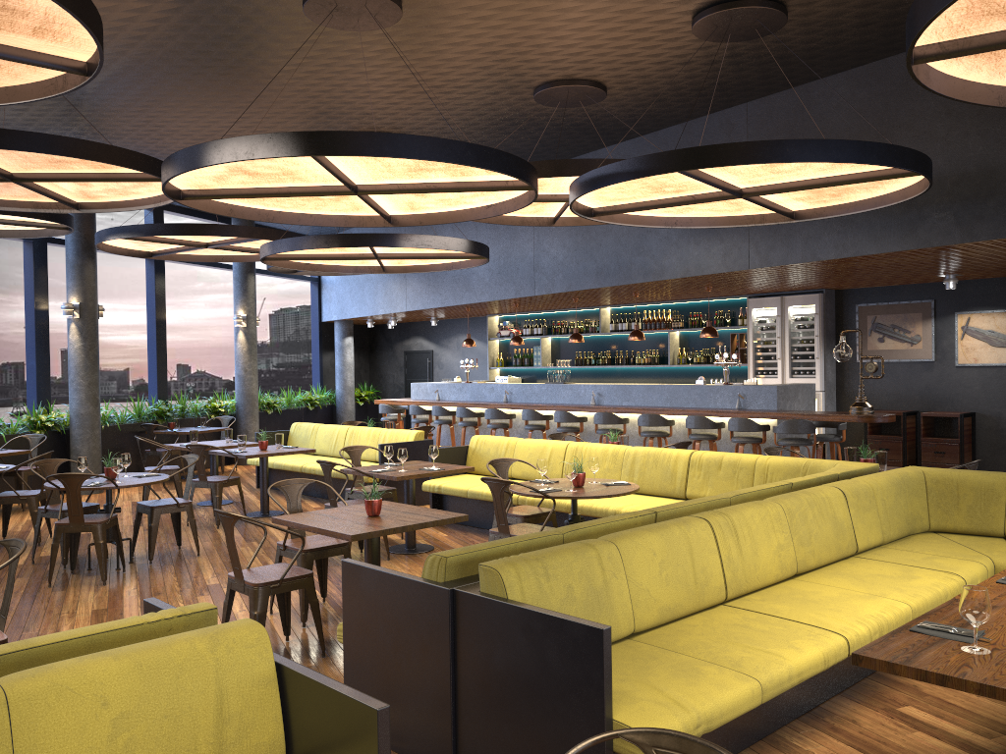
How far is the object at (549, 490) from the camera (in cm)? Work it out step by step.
Opposite edges: (535, 491), (562, 489)
True size ≈ 20.1 cm
Size in the image = √((562 − 535)² + (491 − 489)²) = 27 px
Focal length ≈ 870 px
Depth = focal length × true size / size in the image = 870 × 20.1 / 27 = 647.7 cm
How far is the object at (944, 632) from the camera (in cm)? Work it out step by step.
Opposite edges: (911, 627), (989, 640)
True size ≈ 27.3 cm
Size in the image = √((989 − 911)² + (640 − 627)²) = 79 px
Depth = focal length × true size / size in the image = 870 × 27.3 / 79 = 300.6 cm
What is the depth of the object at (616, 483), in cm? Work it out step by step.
Opposite edges: (601, 484), (629, 483)
True size ≈ 22.0 cm
Size in the image = √((629 − 601)² + (484 − 483)²) = 28 px
Depth = focal length × true size / size in the image = 870 × 22.0 / 28 = 683.6 cm
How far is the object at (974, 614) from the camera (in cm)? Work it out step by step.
Opposite edges: (975, 585), (975, 655)
True size ≈ 22.7 cm
Size in the image = 655 − 585 = 70 px
Depth = focal length × true size / size in the image = 870 × 22.7 / 70 = 282.1 cm
